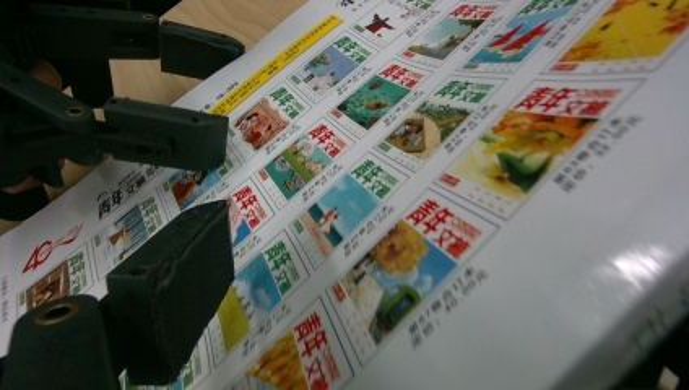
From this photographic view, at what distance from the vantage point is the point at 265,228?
118 millimetres

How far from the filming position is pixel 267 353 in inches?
3.75

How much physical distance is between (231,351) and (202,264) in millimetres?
40

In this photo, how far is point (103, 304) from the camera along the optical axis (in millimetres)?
60

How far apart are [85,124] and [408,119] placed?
0.344ft

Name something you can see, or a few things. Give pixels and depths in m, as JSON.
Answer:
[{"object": "cover", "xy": [423, 163], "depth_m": 0.106}]

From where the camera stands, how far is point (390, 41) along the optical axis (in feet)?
0.463

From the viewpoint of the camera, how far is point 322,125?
0.434 feet

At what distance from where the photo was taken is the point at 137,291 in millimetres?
59

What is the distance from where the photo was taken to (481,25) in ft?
0.414

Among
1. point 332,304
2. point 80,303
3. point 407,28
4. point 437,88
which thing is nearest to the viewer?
point 80,303

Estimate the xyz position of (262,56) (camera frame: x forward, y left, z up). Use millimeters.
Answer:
(168, 39, 66)

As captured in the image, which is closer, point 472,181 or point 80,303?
point 80,303

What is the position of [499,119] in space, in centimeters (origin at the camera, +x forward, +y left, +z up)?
(10.2, -4.5, 2.2)

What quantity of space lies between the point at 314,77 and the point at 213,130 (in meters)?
0.048

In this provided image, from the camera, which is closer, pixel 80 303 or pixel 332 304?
pixel 80 303

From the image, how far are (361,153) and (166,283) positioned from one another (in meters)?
0.074

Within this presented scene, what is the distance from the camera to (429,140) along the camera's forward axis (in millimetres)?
110
